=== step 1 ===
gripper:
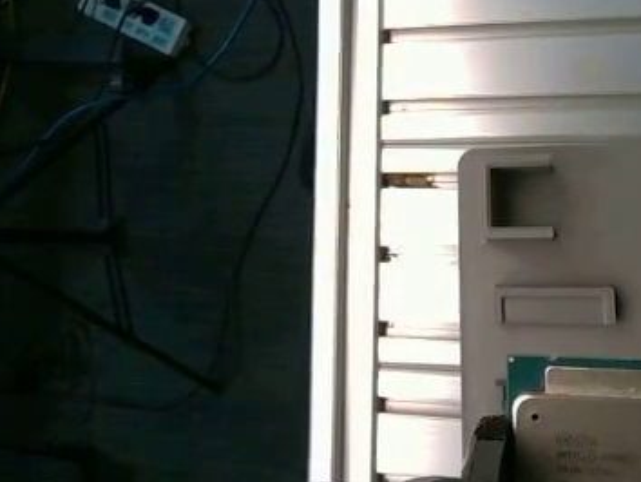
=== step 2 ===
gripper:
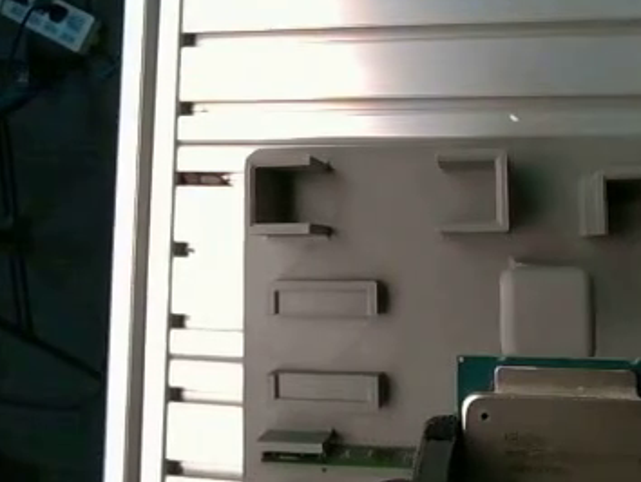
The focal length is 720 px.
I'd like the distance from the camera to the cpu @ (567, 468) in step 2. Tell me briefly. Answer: Estimated at 5.8 in.
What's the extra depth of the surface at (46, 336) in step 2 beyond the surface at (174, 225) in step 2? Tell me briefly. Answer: Approximately 35.5 in.
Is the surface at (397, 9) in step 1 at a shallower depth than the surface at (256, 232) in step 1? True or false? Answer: True.
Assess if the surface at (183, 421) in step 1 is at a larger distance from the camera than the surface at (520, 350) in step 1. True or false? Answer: True.
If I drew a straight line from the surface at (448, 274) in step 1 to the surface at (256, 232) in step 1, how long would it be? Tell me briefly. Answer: Around 32.2 in.
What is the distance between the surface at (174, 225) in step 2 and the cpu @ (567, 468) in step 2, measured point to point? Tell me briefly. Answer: 11.3 in
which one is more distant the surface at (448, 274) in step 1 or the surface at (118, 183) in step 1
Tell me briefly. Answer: the surface at (118, 183) in step 1
